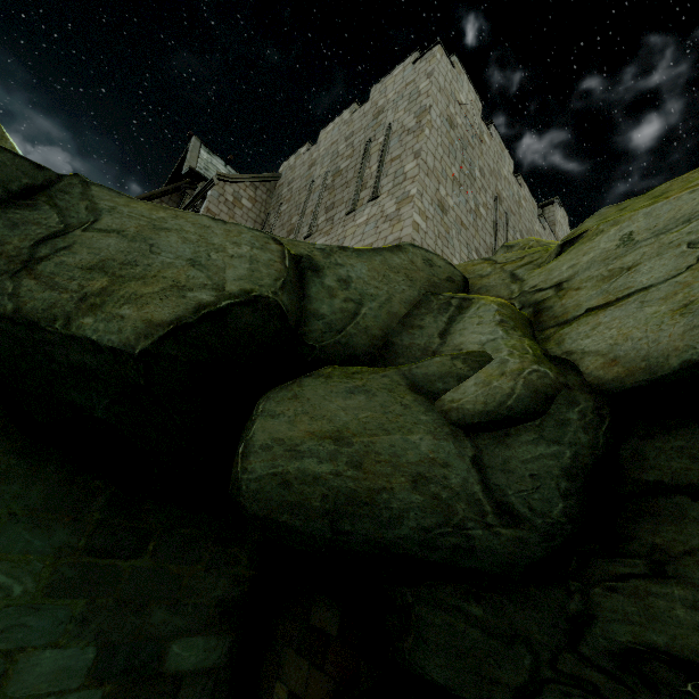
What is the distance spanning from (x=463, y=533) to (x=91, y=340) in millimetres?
3658

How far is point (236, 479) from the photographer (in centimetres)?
340

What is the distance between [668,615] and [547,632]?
0.95 m

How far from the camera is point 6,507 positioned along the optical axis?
4.10m

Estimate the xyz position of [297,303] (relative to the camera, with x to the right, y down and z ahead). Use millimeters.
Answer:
(-594, -526, 4170)

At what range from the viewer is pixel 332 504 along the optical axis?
10.6 feet

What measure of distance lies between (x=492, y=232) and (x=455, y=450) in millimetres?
12281

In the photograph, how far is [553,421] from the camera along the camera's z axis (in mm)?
3311

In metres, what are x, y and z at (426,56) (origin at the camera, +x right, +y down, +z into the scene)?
(2.74, -10.46, 13.05)

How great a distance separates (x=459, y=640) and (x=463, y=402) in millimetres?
2214

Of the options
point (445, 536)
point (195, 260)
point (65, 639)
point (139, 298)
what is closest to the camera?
point (445, 536)

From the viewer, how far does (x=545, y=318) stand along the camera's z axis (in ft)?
14.0

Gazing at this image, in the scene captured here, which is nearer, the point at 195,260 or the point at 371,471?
the point at 371,471

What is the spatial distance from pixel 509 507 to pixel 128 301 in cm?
396

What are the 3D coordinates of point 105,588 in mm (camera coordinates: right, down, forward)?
(-3107, 3035, 4621)

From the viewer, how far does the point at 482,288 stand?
17.2 feet

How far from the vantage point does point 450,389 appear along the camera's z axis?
3784 mm

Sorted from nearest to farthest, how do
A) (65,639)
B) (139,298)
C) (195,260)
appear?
(139,298) → (195,260) → (65,639)

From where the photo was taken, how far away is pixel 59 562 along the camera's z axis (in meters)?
4.35

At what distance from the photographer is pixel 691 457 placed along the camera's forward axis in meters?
3.01

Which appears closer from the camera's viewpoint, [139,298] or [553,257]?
[139,298]

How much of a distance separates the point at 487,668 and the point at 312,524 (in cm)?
207
